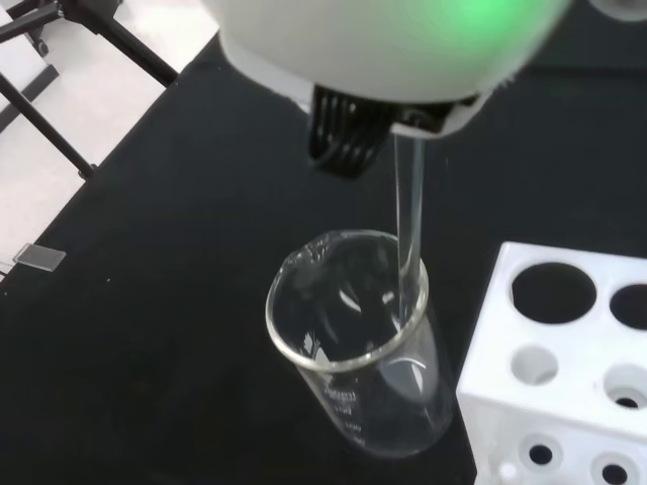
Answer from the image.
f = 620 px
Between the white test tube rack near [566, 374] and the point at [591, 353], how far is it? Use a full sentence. The estimated distance from the white test tube rack near [566, 374] to the point at [591, 353] is 1.2 cm.
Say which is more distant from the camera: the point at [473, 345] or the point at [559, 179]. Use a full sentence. In this photo, of the point at [473, 345] and the point at [559, 179], the more distant one is the point at [559, 179].
